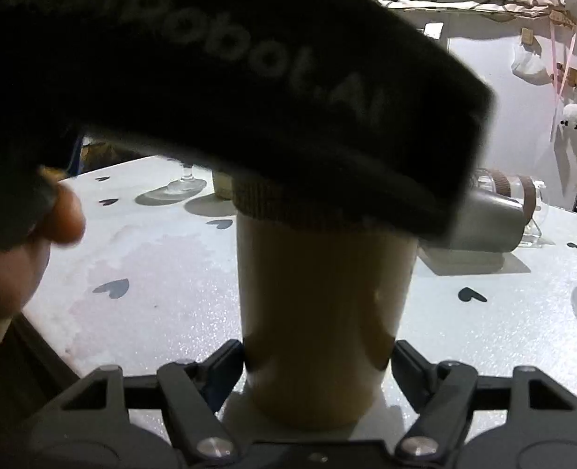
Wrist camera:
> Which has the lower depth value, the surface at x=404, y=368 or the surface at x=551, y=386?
surface at x=551, y=386
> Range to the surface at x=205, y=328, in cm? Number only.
19.6
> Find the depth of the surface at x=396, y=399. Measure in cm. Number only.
14.3
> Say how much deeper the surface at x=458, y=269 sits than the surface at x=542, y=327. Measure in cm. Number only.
8.3
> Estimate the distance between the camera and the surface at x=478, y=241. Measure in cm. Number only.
28.8
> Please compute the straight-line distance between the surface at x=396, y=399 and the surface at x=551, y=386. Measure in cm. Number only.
9.3
